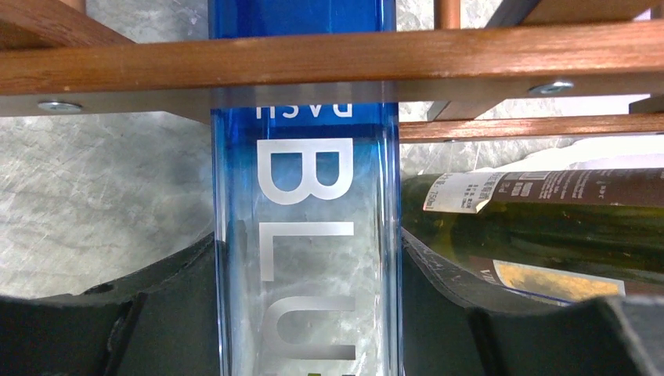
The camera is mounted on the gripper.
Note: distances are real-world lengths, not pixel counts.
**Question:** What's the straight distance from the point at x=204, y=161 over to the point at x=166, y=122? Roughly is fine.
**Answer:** Approx. 0.03 metres

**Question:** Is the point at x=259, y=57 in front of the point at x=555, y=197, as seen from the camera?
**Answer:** Yes

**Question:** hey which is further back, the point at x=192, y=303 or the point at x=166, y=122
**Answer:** The point at x=166, y=122

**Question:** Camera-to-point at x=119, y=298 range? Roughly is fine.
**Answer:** Approx. 0.07 metres

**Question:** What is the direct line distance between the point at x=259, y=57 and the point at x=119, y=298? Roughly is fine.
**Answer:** Approx. 0.06 metres

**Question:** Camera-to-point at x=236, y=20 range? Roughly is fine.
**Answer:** Approx. 0.11 metres

